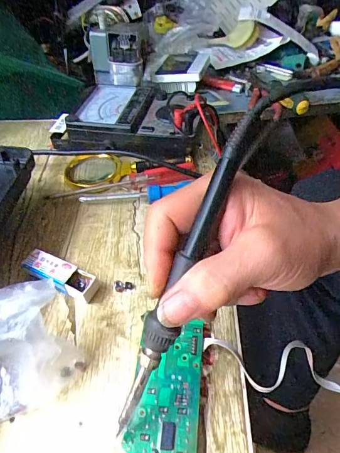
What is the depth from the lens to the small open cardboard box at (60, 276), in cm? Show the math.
Edges: (27, 256), (96, 293)
Real size across the view ≈ 6.9 cm
Apparent size = √((96 − 27)² + (293 − 256)²) = 78 px
Focal length ≈ 350 px
Depth = focal length × real size / apparent size = 350 × 6.9 / 78 = 31.0 cm
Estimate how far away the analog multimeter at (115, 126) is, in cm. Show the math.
Edges: (52, 134), (194, 147)
Real size across the view ≈ 18.9 cm
Apparent size = √((194 − 52)² + (147 − 134)²) = 143 px
Depth = focal length × real size / apparent size = 350 × 18.9 / 143 = 46.3 cm
